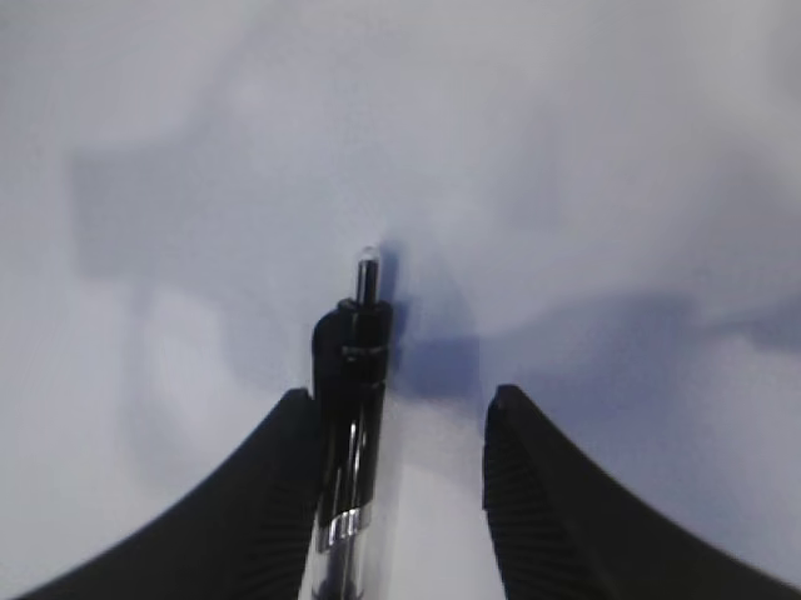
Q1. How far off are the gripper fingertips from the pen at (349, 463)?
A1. 1.7 cm

